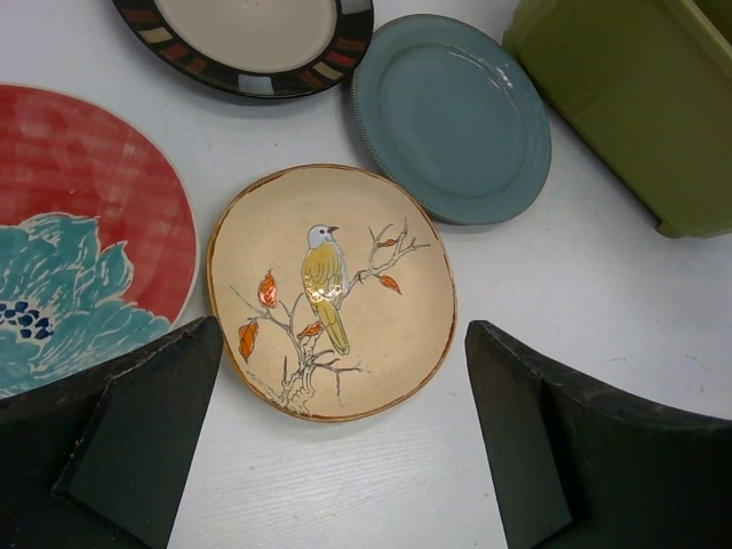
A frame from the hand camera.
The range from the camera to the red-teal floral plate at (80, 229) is 29.9 centimetres.
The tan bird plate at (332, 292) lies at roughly 35.3 centimetres from the camera.
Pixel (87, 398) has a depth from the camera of 8.0 centimetres.
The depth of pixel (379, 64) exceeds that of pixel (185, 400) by 29.0 centimetres.
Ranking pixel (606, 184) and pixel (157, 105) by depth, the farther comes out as pixel (606, 184).
